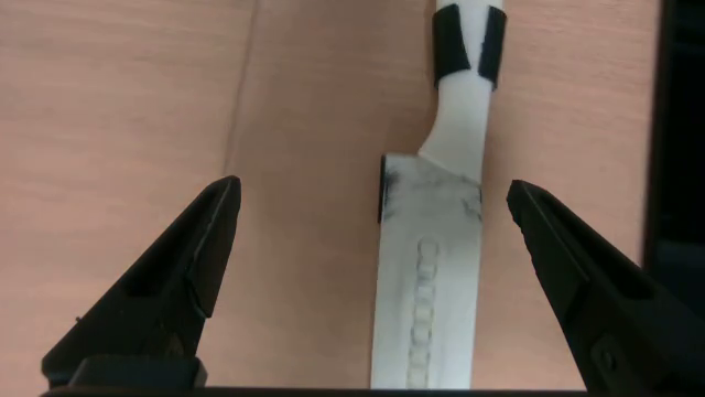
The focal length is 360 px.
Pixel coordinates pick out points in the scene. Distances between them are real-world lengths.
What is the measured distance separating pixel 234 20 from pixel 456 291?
189 mm

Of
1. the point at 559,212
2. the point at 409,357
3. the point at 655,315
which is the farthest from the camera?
the point at 409,357

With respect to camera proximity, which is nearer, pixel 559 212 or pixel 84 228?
pixel 559 212

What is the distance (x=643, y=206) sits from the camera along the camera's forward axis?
0.193m

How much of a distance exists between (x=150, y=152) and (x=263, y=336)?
4.49 inches

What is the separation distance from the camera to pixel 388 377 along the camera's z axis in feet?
0.555

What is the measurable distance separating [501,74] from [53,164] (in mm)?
248

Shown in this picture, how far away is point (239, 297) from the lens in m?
0.184

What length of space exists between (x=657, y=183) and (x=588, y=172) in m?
0.038

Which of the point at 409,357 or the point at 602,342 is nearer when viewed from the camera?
the point at 602,342

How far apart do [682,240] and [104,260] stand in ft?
1.000

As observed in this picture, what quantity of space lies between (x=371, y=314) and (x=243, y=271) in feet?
0.226

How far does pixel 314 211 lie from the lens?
0.623 ft

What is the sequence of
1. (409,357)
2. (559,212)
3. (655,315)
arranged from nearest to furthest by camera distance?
1. (655,315)
2. (559,212)
3. (409,357)

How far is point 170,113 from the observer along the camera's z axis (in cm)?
19.5

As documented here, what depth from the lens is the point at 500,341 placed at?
0.600 ft

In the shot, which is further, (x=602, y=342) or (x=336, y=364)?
(x=336, y=364)

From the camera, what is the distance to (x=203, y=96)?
0.196 meters

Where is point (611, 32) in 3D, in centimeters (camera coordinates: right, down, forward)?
(14.9, -9.4, 20.3)

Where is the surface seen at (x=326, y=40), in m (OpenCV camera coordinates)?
(-0.014, -0.089, 0.202)

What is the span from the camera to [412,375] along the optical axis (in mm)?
168

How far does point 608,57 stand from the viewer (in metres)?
0.202

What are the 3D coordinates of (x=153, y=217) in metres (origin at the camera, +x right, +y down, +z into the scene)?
(-0.103, 0.010, 0.188)
